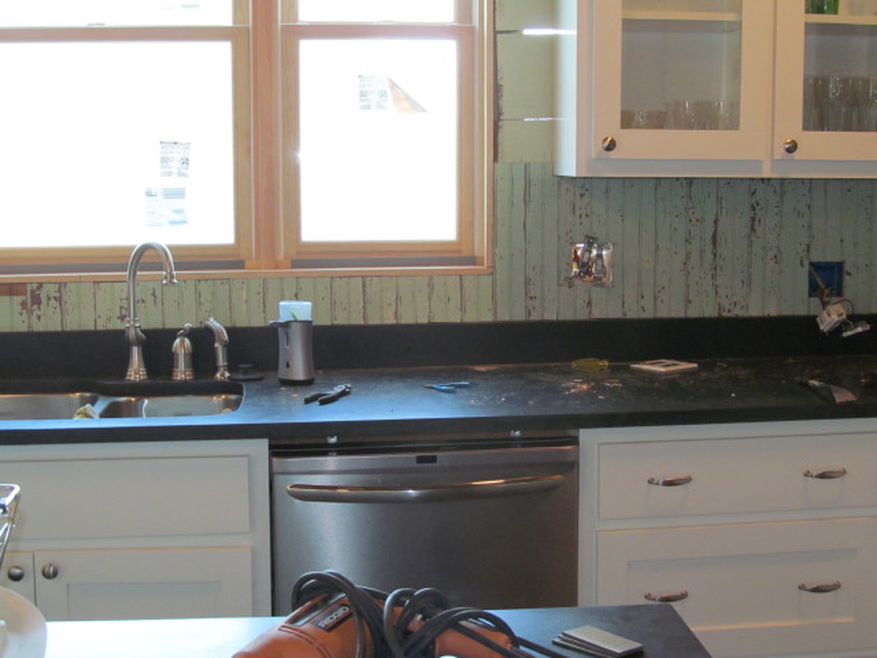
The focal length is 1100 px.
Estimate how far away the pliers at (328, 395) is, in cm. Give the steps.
Edge pixels: (304, 403), (351, 389)
Physical size across the line of sight ≈ 11.5 cm
Apparent size = √((351 - 304)² + (403 - 389)²) = 49 px
Distance = focal length · physical size / apparent size = 1100 · 11.5 / 49 = 258.2 cm
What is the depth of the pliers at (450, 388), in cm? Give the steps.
Edge pixels: (424, 387), (471, 385)
Physical size across the line of sight ≈ 11.8 cm
Apparent size = √((471 - 424)² + (387 - 385)²) = 47 px
Distance = focal length · physical size / apparent size = 1100 · 11.8 / 47 = 276.2 cm
